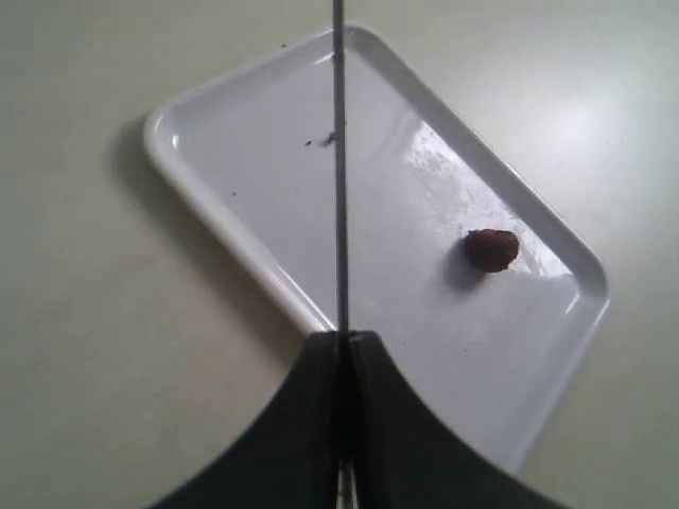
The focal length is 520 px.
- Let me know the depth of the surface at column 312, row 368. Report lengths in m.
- The distance between the lens and the surface at column 312, row 368 is 0.096 meters.
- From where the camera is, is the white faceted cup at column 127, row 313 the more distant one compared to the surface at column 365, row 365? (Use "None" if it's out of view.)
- None
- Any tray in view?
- Yes.
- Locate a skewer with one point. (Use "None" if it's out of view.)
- column 340, row 170
